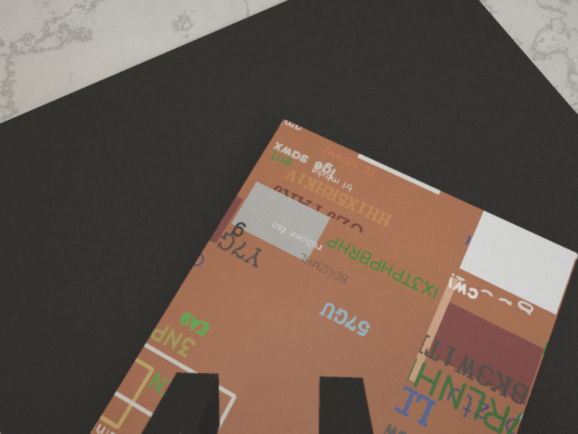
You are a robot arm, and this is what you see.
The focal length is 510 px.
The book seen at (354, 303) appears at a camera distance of twenty-three centimetres.
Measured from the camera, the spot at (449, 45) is thirty centimetres away.
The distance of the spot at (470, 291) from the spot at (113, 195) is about eighteen centimetres.
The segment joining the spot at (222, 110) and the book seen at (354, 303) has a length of thirteen centimetres.
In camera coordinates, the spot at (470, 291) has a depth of twenty-four centimetres.
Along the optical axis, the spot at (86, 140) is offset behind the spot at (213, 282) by four centimetres.
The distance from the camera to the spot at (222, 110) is twenty-eight centimetres.
